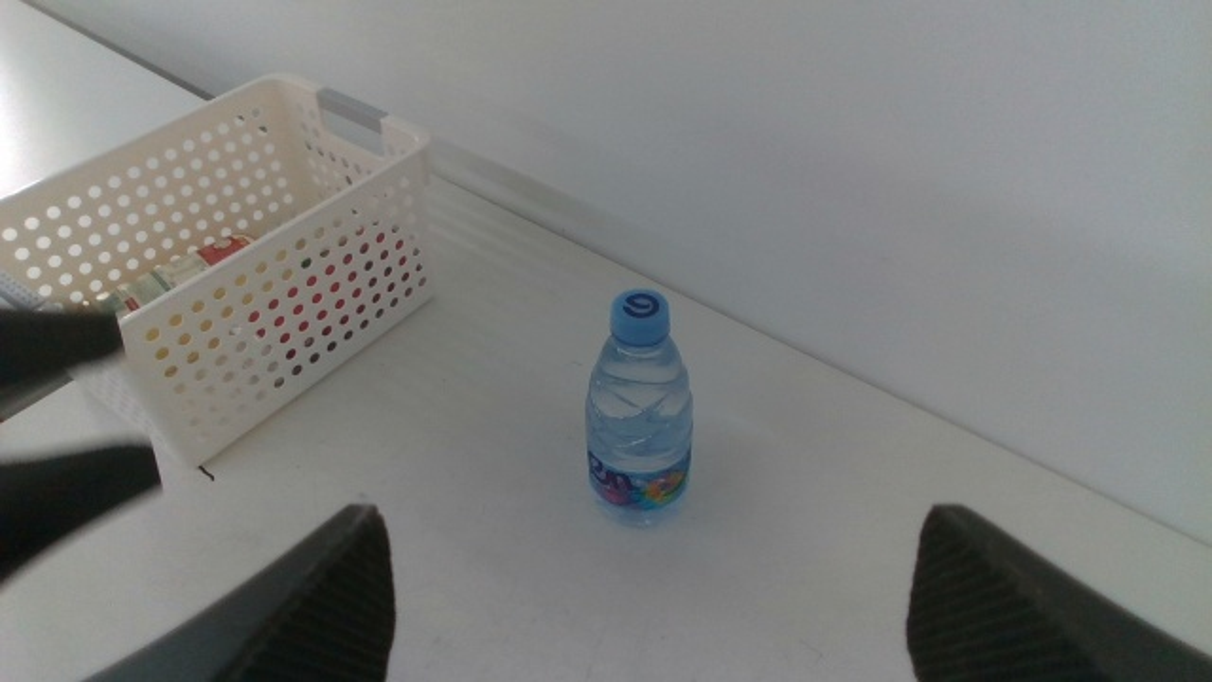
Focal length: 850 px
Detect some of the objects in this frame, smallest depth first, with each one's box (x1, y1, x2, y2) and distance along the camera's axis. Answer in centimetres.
blue plastic water bottle: [585, 290, 693, 527], 47.1 cm
red packaged item: [197, 235, 252, 265], 71.3 cm
white plastic basket: [0, 76, 434, 464], 72.7 cm

